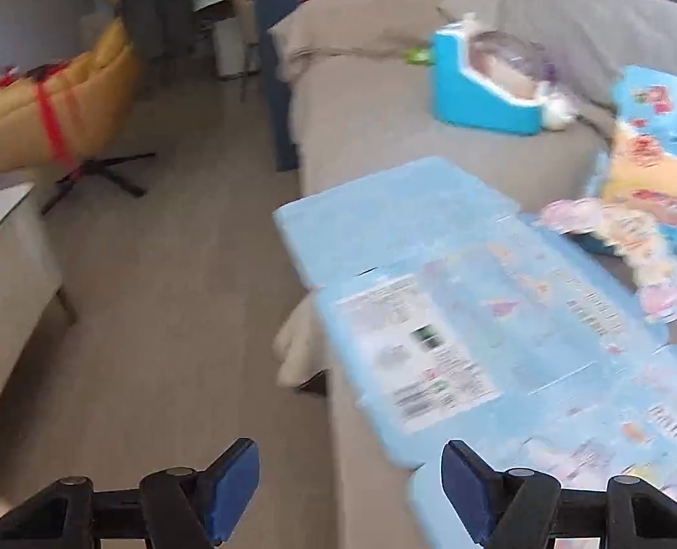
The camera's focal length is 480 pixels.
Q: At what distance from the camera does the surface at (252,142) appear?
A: 86.1 inches
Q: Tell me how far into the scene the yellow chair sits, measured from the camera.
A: 55.1 inches
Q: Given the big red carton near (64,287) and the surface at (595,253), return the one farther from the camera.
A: not found
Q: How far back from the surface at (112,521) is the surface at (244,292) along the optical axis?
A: 43.8 inches
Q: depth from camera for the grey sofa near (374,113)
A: 31.8 inches
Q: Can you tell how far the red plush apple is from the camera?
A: red plush apple not found
